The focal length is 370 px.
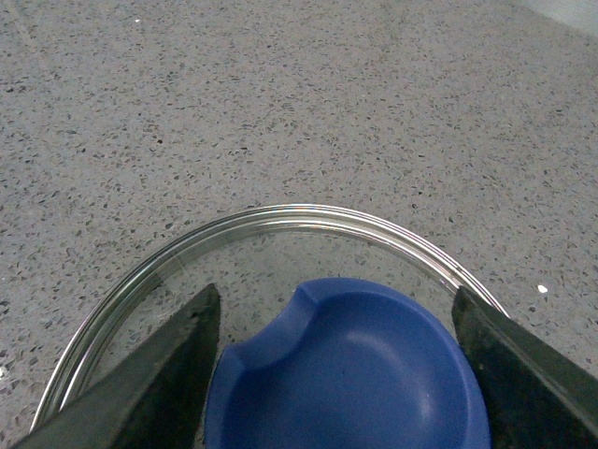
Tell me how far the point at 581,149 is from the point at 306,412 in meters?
0.22

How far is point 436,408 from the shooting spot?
0.250 feet

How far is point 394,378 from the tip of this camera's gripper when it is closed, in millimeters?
27

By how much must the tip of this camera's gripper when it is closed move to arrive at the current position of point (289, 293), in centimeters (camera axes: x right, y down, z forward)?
(-1.4, 0.5, 3.9)

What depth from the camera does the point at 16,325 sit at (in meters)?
0.12

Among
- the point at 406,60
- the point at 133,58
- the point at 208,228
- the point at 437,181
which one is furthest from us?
the point at 406,60

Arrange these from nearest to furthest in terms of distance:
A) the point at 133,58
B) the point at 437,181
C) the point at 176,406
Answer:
the point at 176,406, the point at 437,181, the point at 133,58

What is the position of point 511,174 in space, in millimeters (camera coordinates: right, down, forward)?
(111, -29, 192)

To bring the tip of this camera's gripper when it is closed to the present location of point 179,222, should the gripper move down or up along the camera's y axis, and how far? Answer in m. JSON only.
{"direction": "up", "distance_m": 0.022}

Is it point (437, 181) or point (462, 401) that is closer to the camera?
point (462, 401)

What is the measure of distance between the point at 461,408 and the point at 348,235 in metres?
0.09

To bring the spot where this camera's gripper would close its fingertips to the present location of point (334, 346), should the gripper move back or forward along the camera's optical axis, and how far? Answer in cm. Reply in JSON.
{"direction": "back", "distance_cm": 1.7}

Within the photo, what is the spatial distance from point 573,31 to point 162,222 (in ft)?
1.11

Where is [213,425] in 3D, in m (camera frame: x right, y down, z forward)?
(-0.017, 0.038, 0.072)

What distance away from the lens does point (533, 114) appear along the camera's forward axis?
0.733ft

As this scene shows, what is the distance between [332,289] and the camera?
8.4 centimetres

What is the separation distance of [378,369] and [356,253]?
0.243 feet

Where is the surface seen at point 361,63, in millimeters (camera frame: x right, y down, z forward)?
(39, -104, 231)

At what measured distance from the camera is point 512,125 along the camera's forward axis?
0.21 m

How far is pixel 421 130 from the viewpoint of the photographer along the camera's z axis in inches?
7.97

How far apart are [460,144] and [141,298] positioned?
0.17 m

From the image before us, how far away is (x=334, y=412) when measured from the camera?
0.08 m

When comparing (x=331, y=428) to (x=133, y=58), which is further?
(x=133, y=58)

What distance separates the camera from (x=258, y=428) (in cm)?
7.6

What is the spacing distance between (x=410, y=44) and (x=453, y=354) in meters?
0.23

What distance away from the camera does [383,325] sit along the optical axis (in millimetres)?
85

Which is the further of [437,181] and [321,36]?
[321,36]
